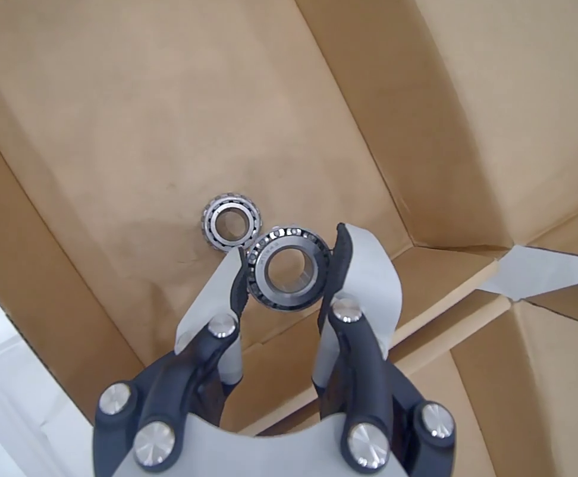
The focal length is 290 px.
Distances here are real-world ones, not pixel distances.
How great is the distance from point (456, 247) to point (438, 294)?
0.154 ft

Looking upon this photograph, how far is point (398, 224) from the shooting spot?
201 millimetres

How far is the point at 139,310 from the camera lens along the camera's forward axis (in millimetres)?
169

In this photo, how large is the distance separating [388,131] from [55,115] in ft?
0.64

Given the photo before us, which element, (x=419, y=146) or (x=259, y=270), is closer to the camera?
(x=259, y=270)

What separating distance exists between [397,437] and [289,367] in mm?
89

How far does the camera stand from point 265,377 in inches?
5.90

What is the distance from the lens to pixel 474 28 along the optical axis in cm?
13.0

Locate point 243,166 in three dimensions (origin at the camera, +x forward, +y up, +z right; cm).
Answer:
(17.7, 4.5, -2.9)

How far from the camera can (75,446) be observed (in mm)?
168

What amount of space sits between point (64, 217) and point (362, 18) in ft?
0.66

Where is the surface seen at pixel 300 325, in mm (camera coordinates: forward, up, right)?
(184, -57, 6)

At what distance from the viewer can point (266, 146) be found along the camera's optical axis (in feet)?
0.59

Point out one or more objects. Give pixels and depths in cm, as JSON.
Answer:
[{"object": "bearing", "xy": [288, 301], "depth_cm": 12.1}]

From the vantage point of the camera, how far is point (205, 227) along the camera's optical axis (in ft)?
0.54

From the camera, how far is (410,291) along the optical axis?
0.16 meters

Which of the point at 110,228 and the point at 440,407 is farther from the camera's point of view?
the point at 110,228

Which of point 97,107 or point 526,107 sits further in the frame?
point 97,107
